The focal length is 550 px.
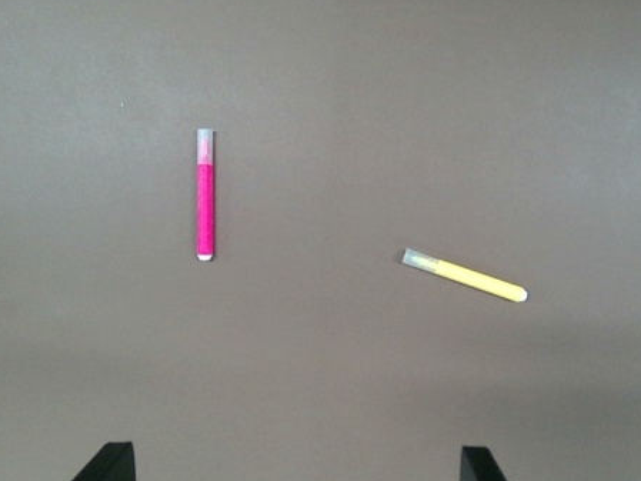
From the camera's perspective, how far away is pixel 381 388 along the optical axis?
0.58 m

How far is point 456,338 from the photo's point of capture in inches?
22.57

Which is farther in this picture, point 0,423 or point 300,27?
point 0,423

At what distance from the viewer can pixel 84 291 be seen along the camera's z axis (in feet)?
1.95

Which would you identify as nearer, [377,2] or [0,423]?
[377,2]

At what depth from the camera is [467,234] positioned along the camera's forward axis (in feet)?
1.85

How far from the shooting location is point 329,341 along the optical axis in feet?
1.91

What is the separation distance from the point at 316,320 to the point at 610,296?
0.31 m

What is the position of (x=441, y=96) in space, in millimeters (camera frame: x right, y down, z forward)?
(122, -144, 554)

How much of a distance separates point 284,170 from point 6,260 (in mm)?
314

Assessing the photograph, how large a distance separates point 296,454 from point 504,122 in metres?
0.41

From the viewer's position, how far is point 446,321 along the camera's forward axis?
57.2 cm

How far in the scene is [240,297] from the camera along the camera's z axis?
58.4 cm

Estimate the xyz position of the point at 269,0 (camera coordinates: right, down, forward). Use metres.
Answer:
(-0.051, -0.238, 0.557)

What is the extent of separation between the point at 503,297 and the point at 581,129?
0.19m

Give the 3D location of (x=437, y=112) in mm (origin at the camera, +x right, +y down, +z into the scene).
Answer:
(118, -129, 556)

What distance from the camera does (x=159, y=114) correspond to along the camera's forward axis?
573 millimetres

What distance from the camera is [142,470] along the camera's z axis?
608mm

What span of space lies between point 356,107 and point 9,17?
36.4cm

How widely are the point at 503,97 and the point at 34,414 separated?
1.978ft
